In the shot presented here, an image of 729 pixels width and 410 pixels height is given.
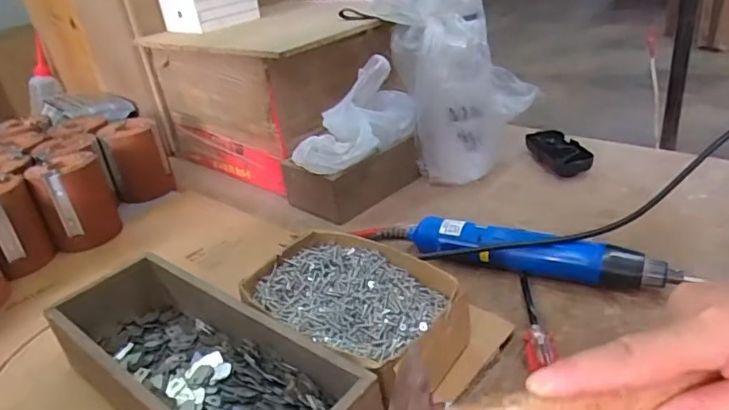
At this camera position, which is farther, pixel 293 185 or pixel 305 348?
pixel 293 185

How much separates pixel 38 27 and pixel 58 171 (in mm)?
599

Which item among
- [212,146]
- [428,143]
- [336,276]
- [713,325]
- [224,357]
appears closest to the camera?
[713,325]

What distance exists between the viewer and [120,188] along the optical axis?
2.381ft

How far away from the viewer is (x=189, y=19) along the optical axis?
0.76 metres

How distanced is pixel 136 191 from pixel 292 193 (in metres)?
0.23

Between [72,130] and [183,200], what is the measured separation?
0.665ft

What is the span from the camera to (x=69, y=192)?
1.996 ft

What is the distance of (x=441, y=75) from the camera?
58.9cm

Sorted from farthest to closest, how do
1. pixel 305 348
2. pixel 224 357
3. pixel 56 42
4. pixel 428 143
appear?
pixel 56 42 > pixel 428 143 > pixel 224 357 > pixel 305 348

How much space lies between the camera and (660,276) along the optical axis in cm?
45.6

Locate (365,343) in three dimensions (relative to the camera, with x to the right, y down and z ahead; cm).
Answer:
(0.1, 10.3, 39.4)

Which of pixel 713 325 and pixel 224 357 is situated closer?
pixel 713 325

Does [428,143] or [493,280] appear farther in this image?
[428,143]

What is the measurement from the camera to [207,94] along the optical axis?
2.419 feet

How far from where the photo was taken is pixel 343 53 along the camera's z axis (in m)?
0.69

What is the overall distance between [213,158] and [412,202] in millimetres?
334

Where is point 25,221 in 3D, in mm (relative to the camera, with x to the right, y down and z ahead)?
(-379, 19, 593)

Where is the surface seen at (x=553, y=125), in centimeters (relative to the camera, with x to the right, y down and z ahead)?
(91.8, -38.7, 257.3)

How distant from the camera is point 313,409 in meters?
0.36

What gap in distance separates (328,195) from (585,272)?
0.952ft

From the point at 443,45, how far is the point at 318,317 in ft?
1.05

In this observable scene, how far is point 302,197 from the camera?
0.66 meters
